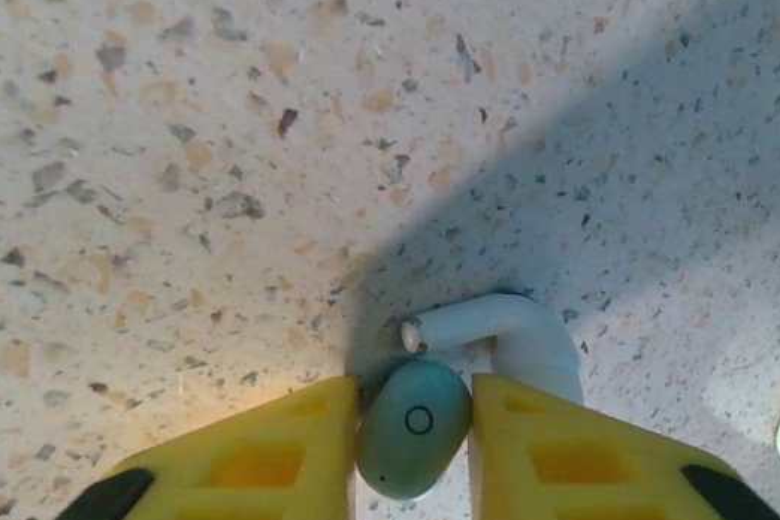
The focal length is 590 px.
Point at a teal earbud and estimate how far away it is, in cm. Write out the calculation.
Location: (417, 423)
Opposite edges: (378, 490), (449, 367)
Apparent span = √((449 − 378)² + (490 − 367)²) = 142 px
Real span ≈ 2.1 cm
Depth = focal length × real span / apparent span = 590 × 2.1 / 142 = 8.7 cm
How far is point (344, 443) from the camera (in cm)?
7.2
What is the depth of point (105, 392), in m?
0.073
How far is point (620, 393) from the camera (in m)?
0.136
